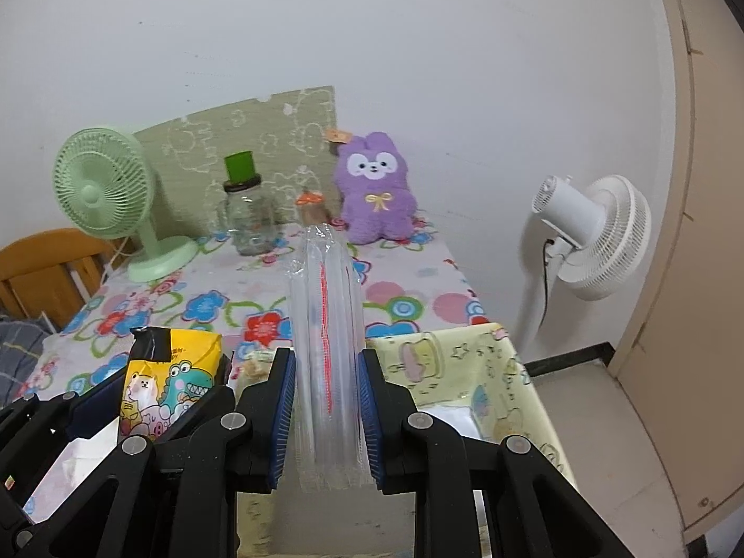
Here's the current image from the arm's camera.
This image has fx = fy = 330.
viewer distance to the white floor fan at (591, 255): 49 cm
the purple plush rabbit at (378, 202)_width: 12 cm
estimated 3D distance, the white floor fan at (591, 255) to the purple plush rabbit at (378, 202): 45 cm
